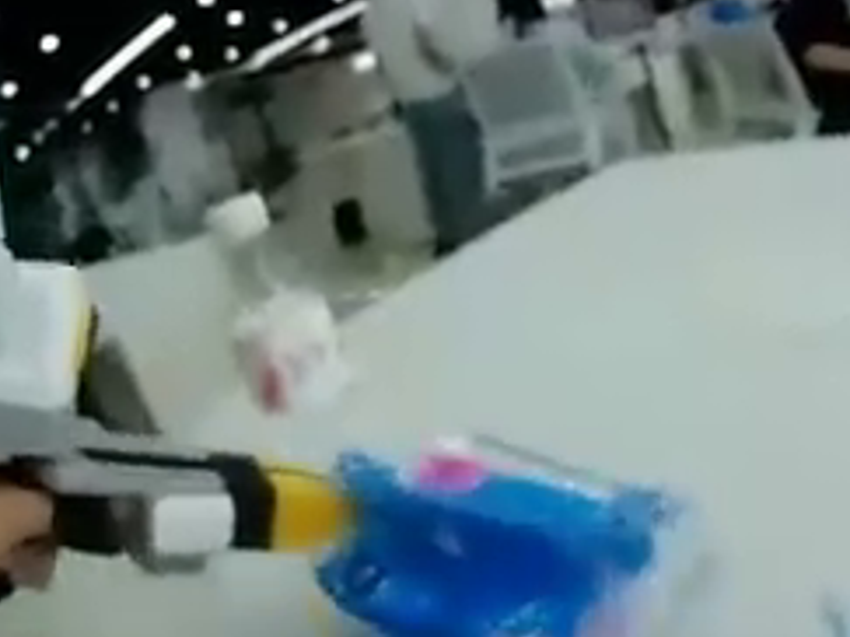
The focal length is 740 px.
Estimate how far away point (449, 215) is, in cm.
358.5
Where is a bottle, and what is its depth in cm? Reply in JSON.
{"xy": [281, 323], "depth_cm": 37.3}
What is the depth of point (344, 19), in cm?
478.3
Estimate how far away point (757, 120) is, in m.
2.512
